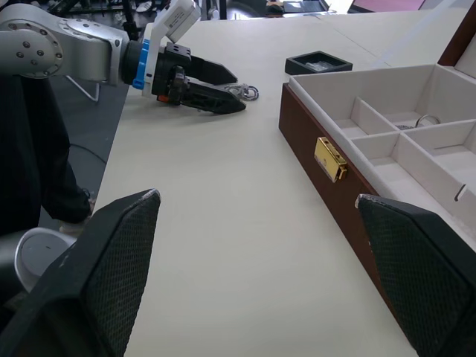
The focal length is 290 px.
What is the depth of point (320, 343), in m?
0.152
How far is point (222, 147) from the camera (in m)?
0.289
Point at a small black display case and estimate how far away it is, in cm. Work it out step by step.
Location: (328, 63)
Edges: (286, 64), (344, 60)
Apparent size = sqrt((344 - 286)**2 + (64 - 60)**2) = 58 px
Real size ~ 8.4 cm
Distance = focal length * real size / apparent size = 290 * 8.4 / 58 = 42.0 cm
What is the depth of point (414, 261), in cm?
7.2
